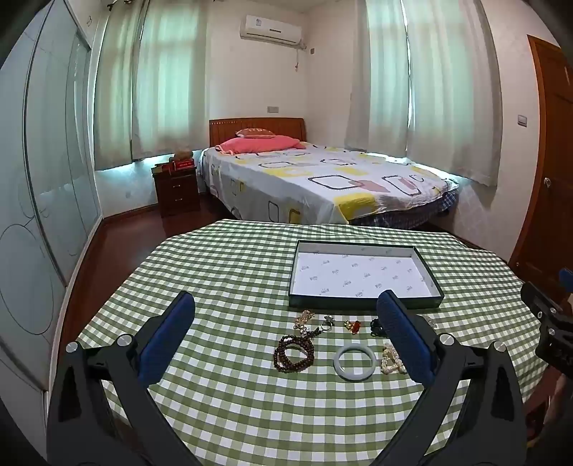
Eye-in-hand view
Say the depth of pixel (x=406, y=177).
128.2 cm.

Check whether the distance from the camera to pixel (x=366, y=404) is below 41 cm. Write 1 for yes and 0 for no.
1

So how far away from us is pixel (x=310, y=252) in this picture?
Estimated at 58.8 cm.

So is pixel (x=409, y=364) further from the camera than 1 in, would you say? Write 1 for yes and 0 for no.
1

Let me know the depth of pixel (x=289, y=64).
246.0 cm.

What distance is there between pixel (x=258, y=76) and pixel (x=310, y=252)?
It's about 275.5 cm.

